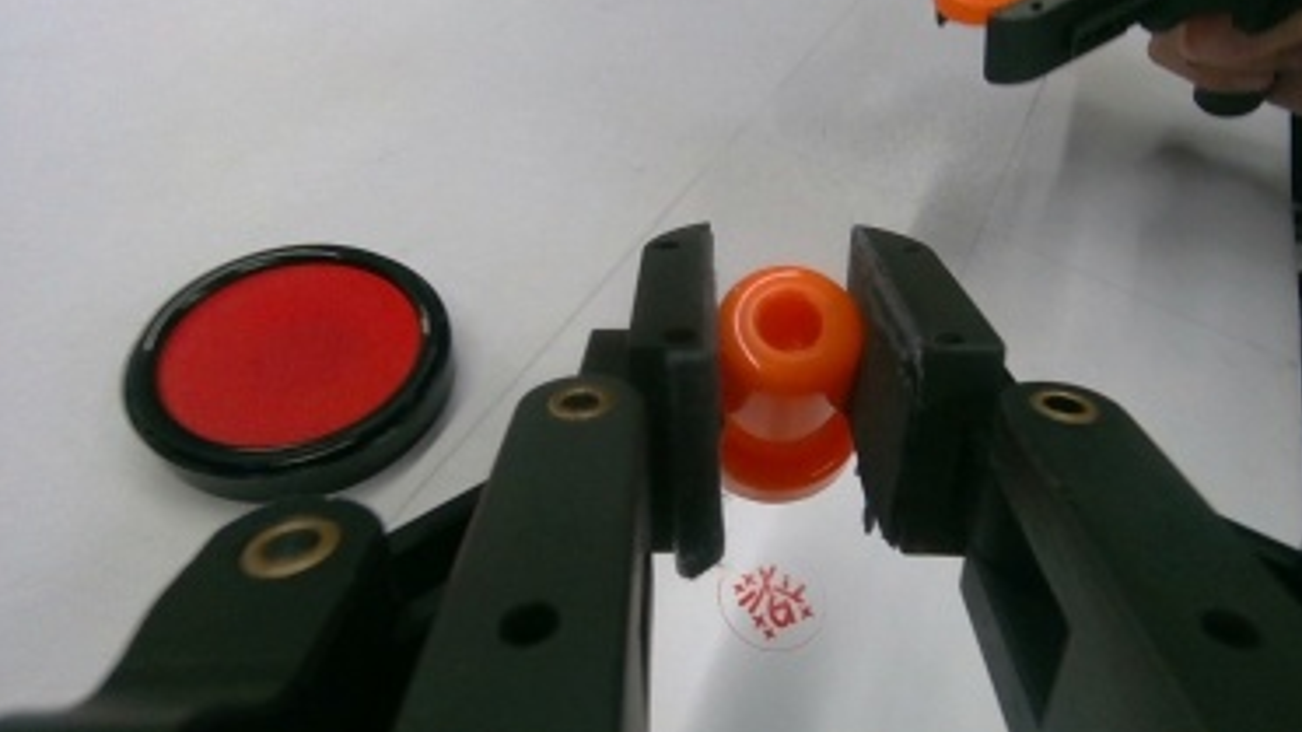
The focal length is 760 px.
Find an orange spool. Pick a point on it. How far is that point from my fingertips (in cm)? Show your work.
Where the fingertips would meet: at (761, 331), depth ≈ 10.8 cm
Orange spool: at (785, 316), depth ≈ 9.7 cm
Ahead = object depth − fingertip depth = 9.7 − 10.8 = -1.1 cm
Right of the fingertips ≈ 0.3 cm
Down from the fingertips ≈ -0.1 cm
Straight-line distance = √(ahead² + right² + down²) = √((-1.1)² + 0.3² + (-0.1)²) = 1.1 cm
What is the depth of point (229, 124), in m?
0.240
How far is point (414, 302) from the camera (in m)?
0.188
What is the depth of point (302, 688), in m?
0.045
